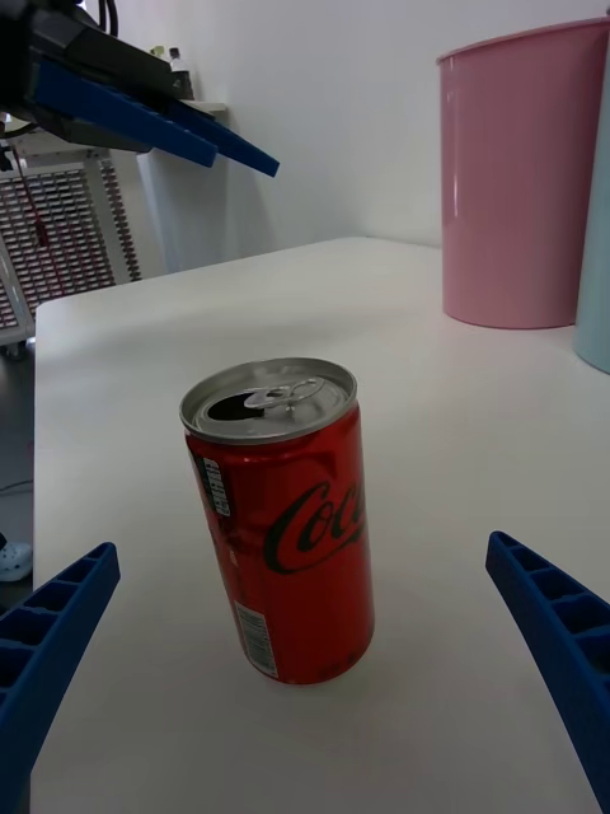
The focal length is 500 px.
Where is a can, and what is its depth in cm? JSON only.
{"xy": [286, 517], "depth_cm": 13.4}
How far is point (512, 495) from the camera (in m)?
0.25
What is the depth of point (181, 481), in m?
0.29
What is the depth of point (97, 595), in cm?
12.9
